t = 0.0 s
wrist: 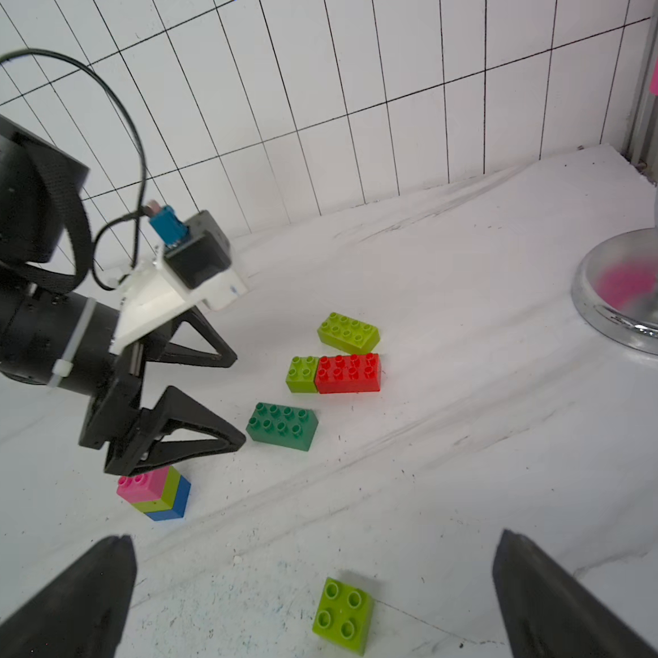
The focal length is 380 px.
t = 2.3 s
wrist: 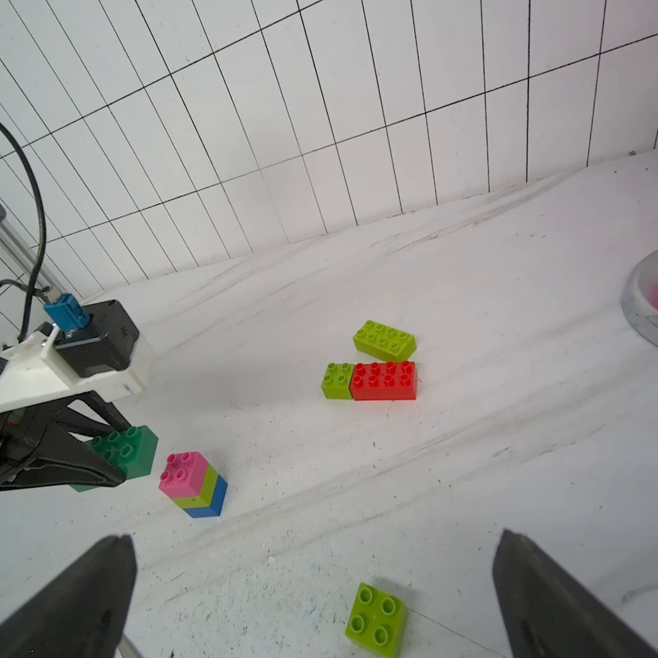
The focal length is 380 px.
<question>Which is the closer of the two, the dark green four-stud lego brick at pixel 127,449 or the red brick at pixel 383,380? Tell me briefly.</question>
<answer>The dark green four-stud lego brick is closest.</answer>
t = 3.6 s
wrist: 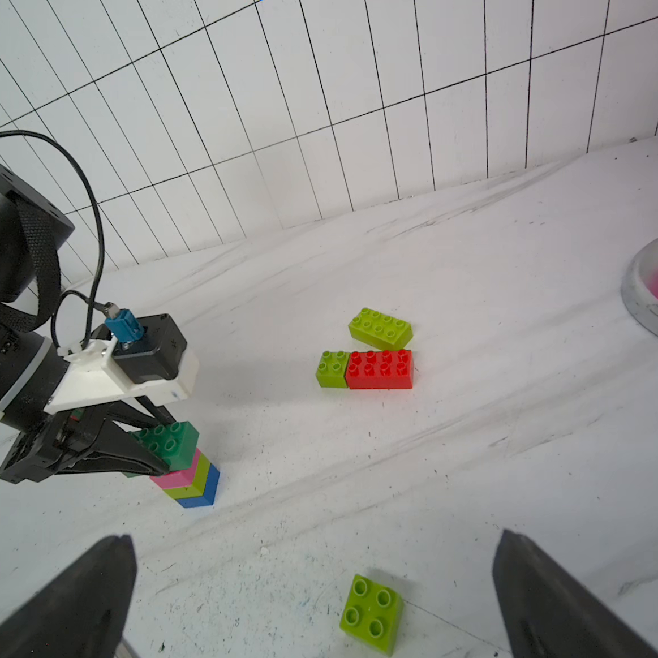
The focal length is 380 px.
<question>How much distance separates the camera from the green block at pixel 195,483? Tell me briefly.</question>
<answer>It's roughly 33.9 centimeters from the lens.</answer>
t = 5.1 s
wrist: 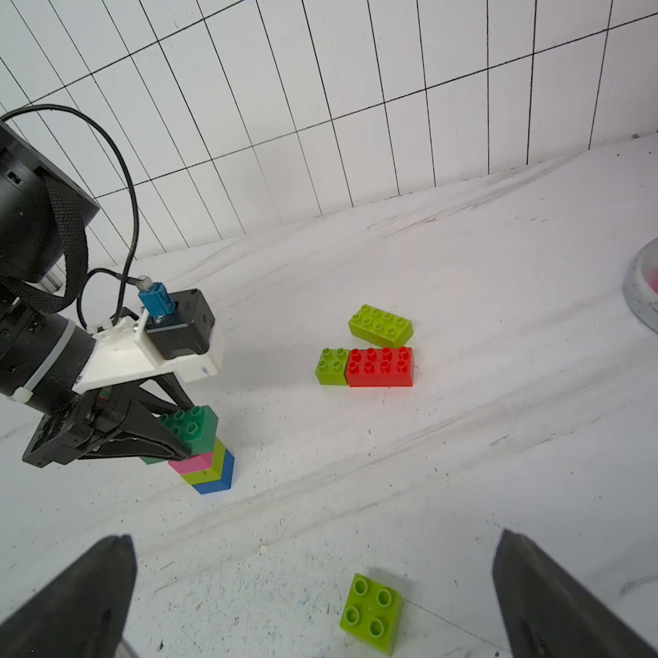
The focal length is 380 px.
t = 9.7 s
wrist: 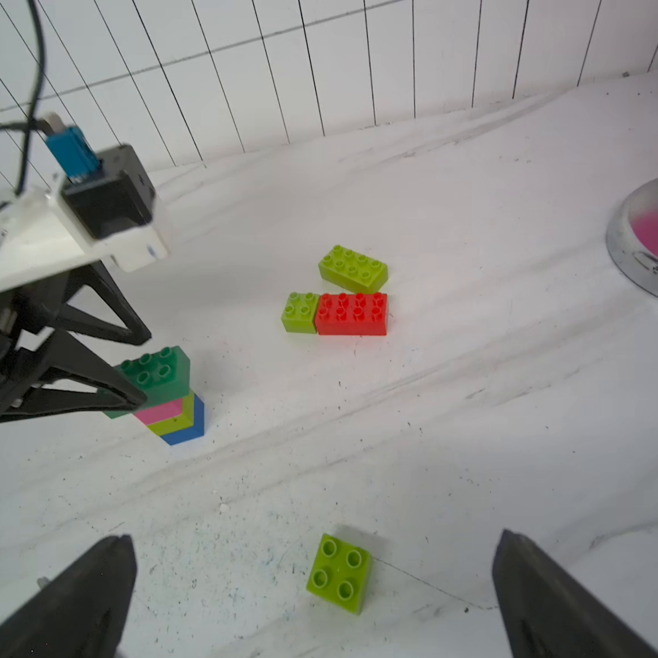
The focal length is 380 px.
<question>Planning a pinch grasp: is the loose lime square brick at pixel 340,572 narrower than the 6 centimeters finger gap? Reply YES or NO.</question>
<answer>YES.</answer>
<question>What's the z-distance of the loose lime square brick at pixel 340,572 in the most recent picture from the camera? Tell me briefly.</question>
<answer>Approximately 23.0 centimeters.</answer>
